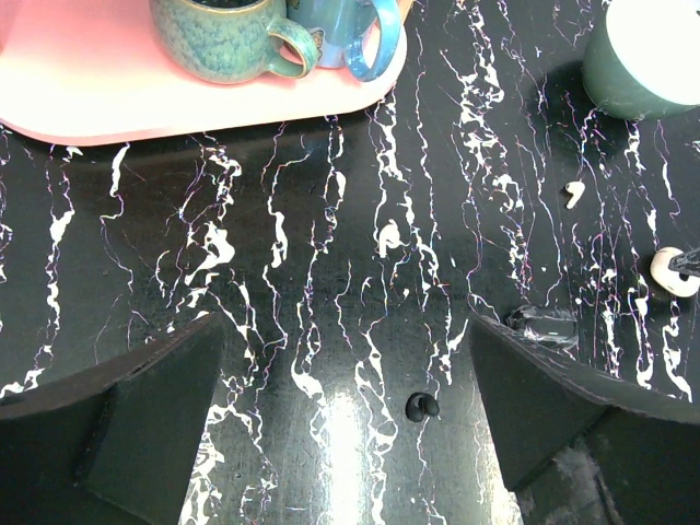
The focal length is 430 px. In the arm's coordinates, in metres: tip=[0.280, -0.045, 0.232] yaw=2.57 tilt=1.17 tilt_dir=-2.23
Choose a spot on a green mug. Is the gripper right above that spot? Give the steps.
Green mug: at (222, 44)
Where the gripper would land: (287, 365)
Gap right in the picture ~ -0.072 m
Gap up in the picture ~ 0.228 m
Picture right, in the arm's axes = (cos(yaw), sin(yaw)) = (cos(2.57), sin(2.57)) = (-0.841, 0.541)
Picture up, in the arm's axes = (-sin(yaw), cos(yaw)) = (-0.541, -0.841)
Move = gap right * picture right + gap up * picture up = -0.072 * (-0.841, 0.541) + 0.228 * (-0.541, -0.841) = (-0.063, -0.231) m
Target = tip + move = (0.280, -0.045) + (-0.063, -0.231) = (0.217, -0.276) m
Distance to move = sqrt((-0.063)**2 + (-0.231)**2) = 0.239 m
Lined up (within 0.02 m)? 0.239 >= 0.02, so no
